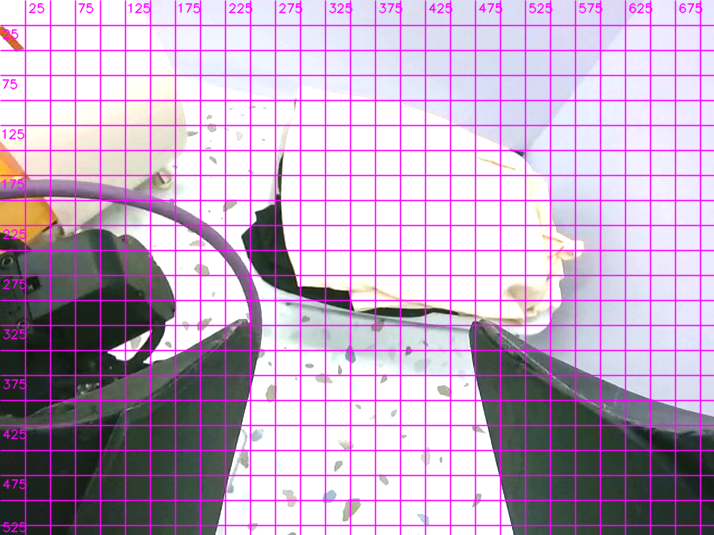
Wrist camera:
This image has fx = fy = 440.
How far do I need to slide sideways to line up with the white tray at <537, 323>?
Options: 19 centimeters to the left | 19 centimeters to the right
19 centimeters to the right
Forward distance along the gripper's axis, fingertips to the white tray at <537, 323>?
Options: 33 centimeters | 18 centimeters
18 centimeters
